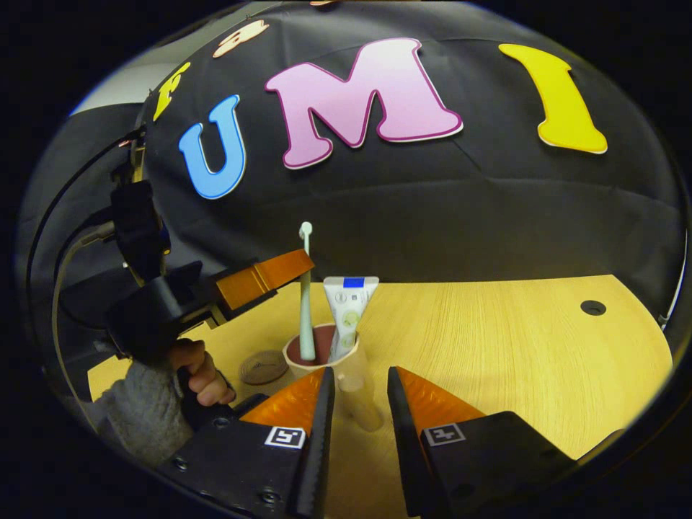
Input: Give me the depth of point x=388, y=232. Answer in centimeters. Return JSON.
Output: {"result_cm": 46.3}
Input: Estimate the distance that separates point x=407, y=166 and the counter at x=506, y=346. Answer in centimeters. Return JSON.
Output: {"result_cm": 36.2}
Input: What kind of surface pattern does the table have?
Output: Light wood grain
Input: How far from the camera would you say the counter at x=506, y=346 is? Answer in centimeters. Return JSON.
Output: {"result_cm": 23.3}
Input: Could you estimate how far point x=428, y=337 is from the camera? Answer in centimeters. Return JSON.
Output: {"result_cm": 30.8}
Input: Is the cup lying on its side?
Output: No, it's upright.
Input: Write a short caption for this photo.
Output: Grippers around a cup of toothbrushing items
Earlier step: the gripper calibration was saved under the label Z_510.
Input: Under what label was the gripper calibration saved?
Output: Z_510
